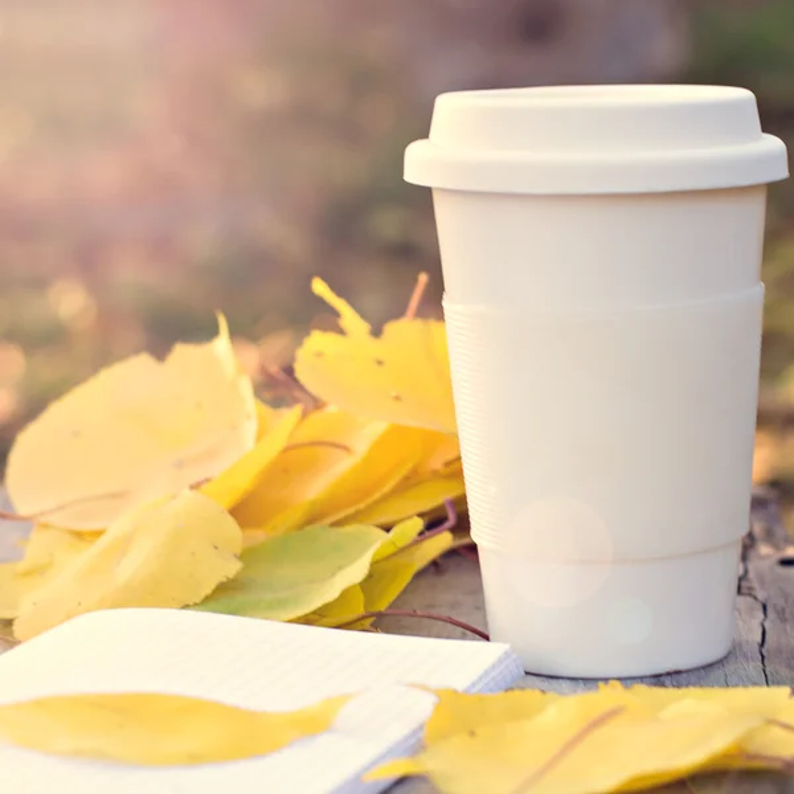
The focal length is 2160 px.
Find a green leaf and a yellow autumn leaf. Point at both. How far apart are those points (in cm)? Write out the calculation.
Green leaf: pixel (297, 572), depth: about 59.7 cm
Yellow autumn leaf: pixel (142, 563), depth: about 58.2 cm
Offset across the image: about 4.1 cm
Depth offset = 59.7 - 58.2 = 1.5 cm
Straight-line distance = sqrt(offset across the image^2 + depth offset^2) = sqrt(4.1^2 + 1.5^2) = 4.4 cm
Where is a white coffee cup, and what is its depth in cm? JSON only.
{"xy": [604, 360], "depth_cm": 53.1}
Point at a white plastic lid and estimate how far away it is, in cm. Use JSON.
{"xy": [596, 140], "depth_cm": 52.2}
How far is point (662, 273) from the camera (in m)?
0.527
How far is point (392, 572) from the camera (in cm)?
59.8
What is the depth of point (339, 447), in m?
0.646
